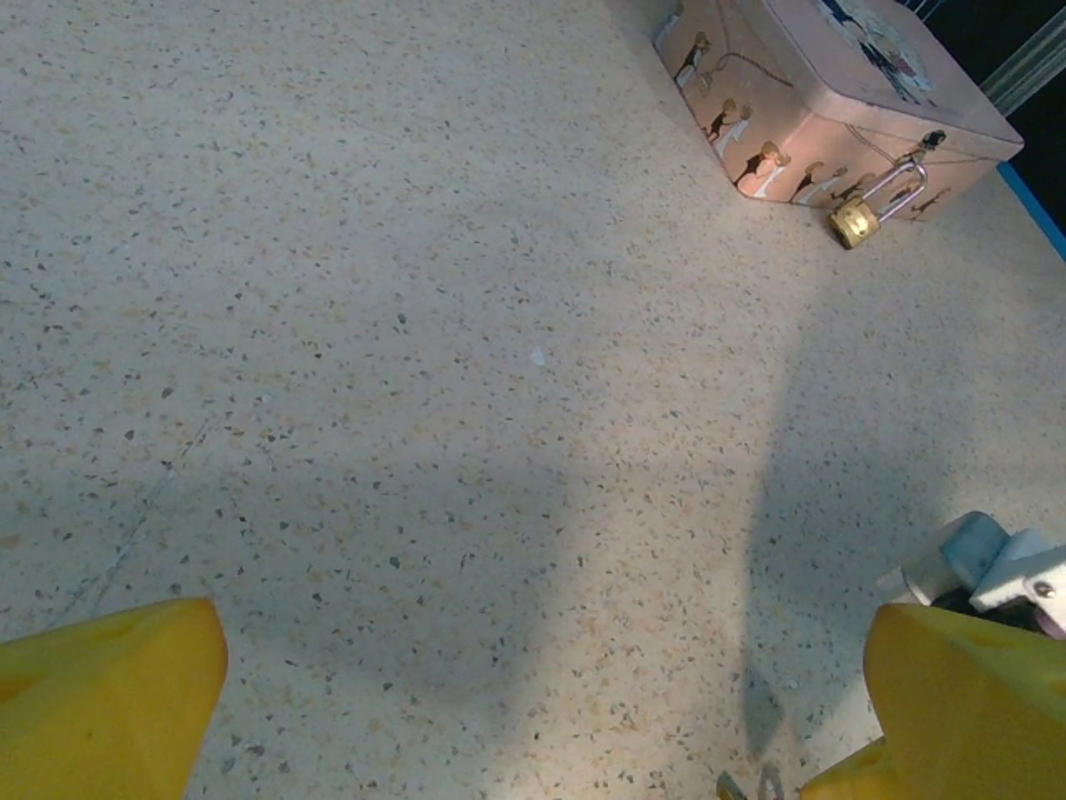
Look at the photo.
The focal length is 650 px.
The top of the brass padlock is 2 inches above the counter.
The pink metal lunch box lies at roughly 16 inches from the camera.
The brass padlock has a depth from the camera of 18 inches.
